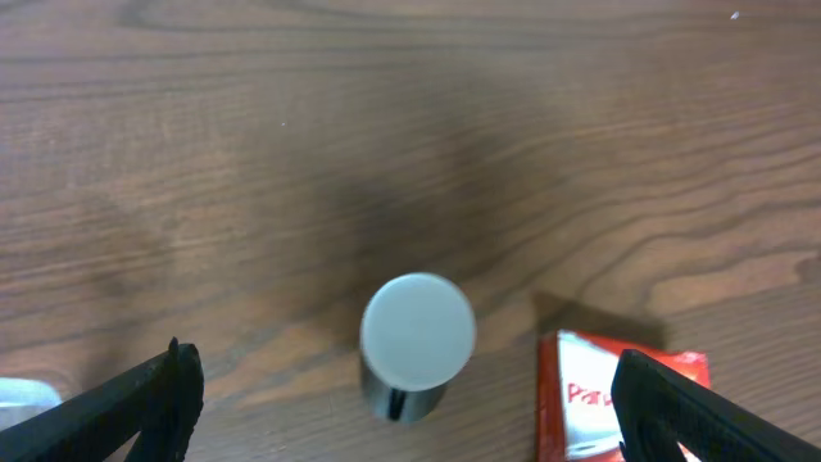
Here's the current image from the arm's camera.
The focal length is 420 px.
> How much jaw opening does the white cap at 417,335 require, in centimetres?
~3.0 centimetres
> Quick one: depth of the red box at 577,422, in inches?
~6.9 inches
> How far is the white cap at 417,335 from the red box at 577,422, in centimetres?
~11.2 centimetres
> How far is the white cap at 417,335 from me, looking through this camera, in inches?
~4.2 inches
